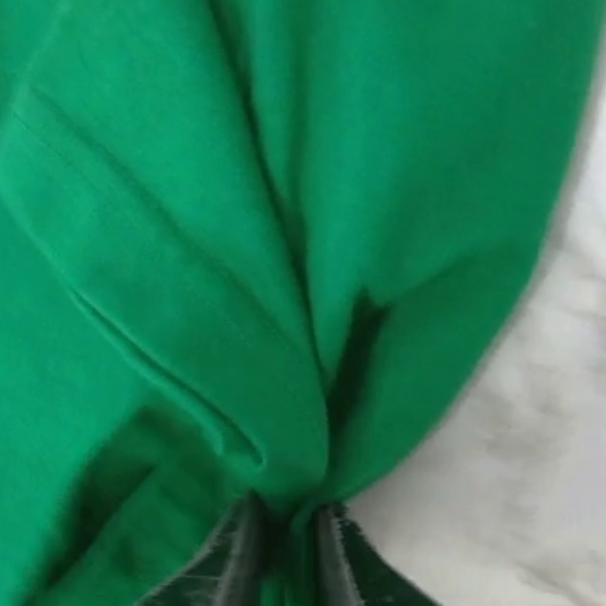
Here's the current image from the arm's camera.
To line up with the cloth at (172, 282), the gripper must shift left.
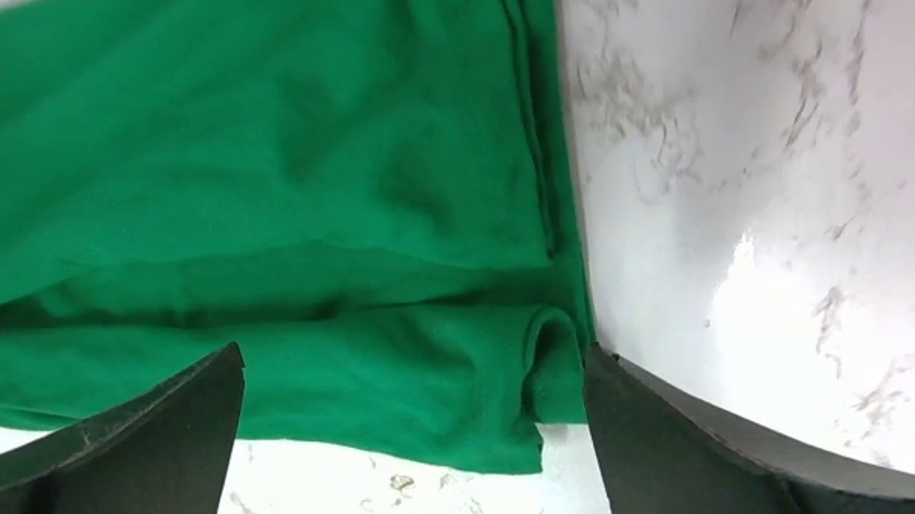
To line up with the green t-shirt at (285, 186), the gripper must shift left.
